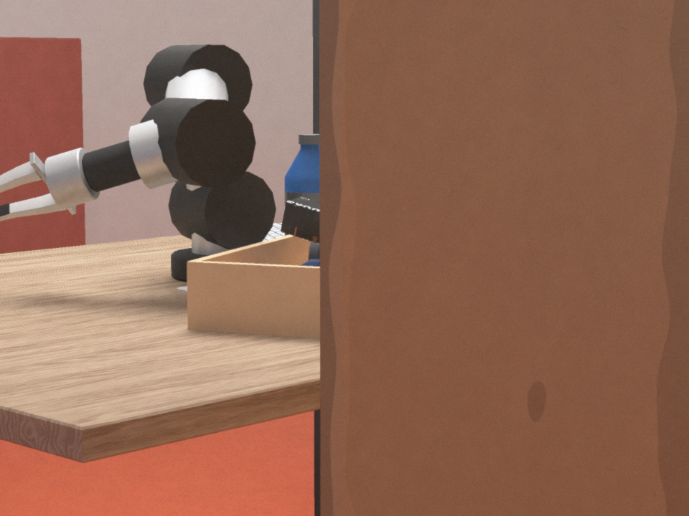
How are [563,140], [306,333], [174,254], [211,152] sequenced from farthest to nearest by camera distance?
[174,254], [211,152], [306,333], [563,140]

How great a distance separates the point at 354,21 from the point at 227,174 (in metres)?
0.868

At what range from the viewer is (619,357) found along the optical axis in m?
1.269

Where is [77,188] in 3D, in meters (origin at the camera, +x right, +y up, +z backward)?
(-0.324, 0.085, -1.898)

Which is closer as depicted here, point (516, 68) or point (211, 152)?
point (516, 68)

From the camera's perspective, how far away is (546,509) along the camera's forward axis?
1.213m

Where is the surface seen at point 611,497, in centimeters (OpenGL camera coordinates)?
(21.8, -19.5, -127.8)

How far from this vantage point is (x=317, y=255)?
1.849m

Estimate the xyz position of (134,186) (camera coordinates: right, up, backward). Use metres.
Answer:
(-0.719, 0.244, -5.362)

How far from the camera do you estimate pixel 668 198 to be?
51.26 inches

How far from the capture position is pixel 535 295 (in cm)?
117.8

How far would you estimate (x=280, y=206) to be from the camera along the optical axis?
5.791m

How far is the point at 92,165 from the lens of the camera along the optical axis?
1.899 meters

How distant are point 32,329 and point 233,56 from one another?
0.509 meters

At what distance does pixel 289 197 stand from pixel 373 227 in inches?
43.11

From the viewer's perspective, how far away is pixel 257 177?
2.073 m

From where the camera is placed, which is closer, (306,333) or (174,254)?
(306,333)

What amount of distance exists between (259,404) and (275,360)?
0.480ft

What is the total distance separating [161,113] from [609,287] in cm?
79.7

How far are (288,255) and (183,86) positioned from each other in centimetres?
25.2

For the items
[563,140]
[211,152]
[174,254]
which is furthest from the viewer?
[174,254]

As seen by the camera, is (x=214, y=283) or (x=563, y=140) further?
(x=214, y=283)

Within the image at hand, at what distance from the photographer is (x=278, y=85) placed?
572.9 cm
